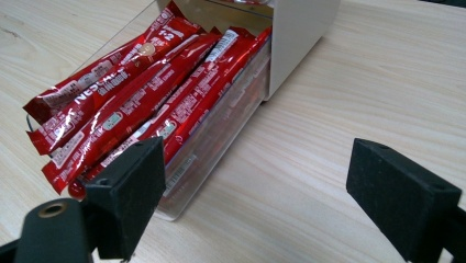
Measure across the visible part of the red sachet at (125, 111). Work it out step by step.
Real size ≈ 14.7 cm
Opposite edges: (49, 180), (214, 34)
Size in pixels = √((214 - 49)² + (180 - 34)²) = 220 px
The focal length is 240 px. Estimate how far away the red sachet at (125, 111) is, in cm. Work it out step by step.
Distance from the camera = focal length × real size / size in pixels = 240 × 14.7 / 220 = 16.0 cm
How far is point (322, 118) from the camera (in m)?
0.224
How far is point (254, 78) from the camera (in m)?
0.179
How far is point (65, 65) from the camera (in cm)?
30.2
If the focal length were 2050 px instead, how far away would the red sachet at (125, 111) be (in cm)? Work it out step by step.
Distance from the camera = focal length × real size / size in pixels = 2050 × 14.7 / 220 = 137.0 cm
